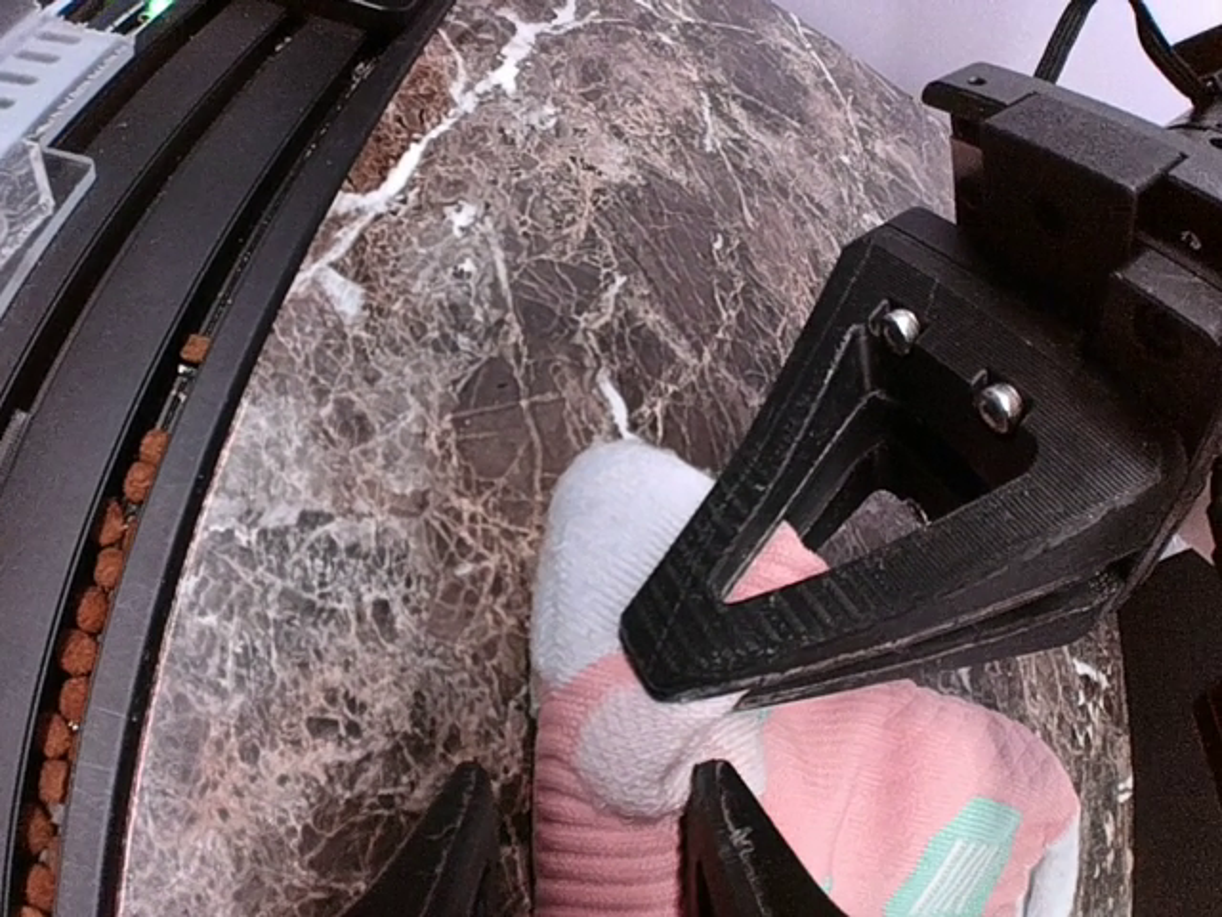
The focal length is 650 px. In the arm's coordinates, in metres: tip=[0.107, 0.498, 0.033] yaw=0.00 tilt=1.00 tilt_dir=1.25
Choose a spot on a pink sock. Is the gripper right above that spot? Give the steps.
Pink sock: at (898, 805)
Where the gripper would land: (595, 791)
Gap right in the image: about 0.075 m
Gap up in the image: about -0.010 m
Image right, in the arm's axes = (cos(yaw), sin(yaw)) = (cos(0.00), sin(0.00)) = (1.000, 0.000)
Image up, in the arm's axes = (-sin(yaw), cos(yaw)) = (0.000, 1.000)
Move = gap right * image right + gap up * image up = 0.075 * (1.000, 0.000) + (-0.010) * (0.000, 1.000) = (0.075, -0.010) m
Target = tip + move = (0.107, 0.498) + (0.075, -0.010) = (0.182, 0.488) m
Distance to move = sqrt(0.075^2 + (-0.010)^2) = 0.076 m
Lined up (within 0.02 m)? 0.076 >= 0.02, so no
